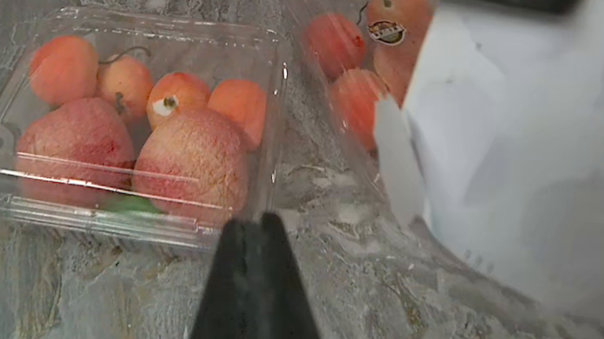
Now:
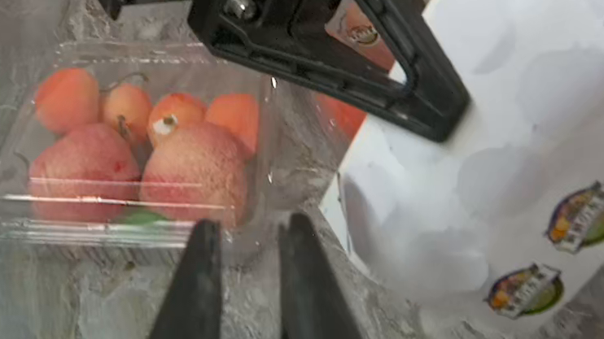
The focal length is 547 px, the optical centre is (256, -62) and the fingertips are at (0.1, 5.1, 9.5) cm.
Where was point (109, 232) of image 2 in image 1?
[96, 219]
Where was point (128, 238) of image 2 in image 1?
[115, 227]
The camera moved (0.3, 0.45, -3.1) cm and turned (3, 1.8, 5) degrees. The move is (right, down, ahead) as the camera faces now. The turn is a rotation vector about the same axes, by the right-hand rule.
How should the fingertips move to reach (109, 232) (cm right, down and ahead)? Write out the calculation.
In image 1: (96, 219)
Lens distortion: small
Corrected for the turn = (96, 219) rotated by (-3, -1.8, -5) degrees = (100, 273)
Shift in y = 273 - 232 = 41 px
Pixels from centre = 273 - (-62) = 335 px
Depth = (focal length * move down - pixels from centre * move ahead) / shift = (547 * 0.45 - 335 * (-3.1)) / 41 = (246.15 - (-1038.5)) / 41 = 1284.65 / 41 = 31.3 cm
Right of the camera ~ -8.3 cm
Down from the camera ~ 15.8 cm
Offset = (right, down, depth) - fingertips = (-8.3, 15.8, 31.3) - (0.1, 5.1, 9.5) = (-8.4, 10.7, 21.8) cm
Between the fingers? no
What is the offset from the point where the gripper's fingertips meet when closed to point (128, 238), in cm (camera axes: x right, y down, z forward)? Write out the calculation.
In image 1: (115, 227)
Lens distortion: small
Corrected for the turn = (115, 227) rotated by (-3, -1.8, -5) degrees = (120, 280)
Shift in y = 280 - 238 = 42 px
Pixels from centre = 280 - (-62) = 342 px
Depth = (focal length * move down - pixels from centre * move ahead) / shift = (547 * 0.45 - 342 * (-3.1)) / 42 = (246.15 - (-1060.2)) / 42 = 1306.35 / 42 = 31.1 cm
Right of the camera ~ -7.3 cm
Down from the camera ~ 15.9 cm
Offset = (right, down, depth) - fingertips = (-7.3, 15.9, 31.1) - (0.1, 5.1, 9.5) = (-7.4, 10.8, 21.6) cm
Between the fingers? no
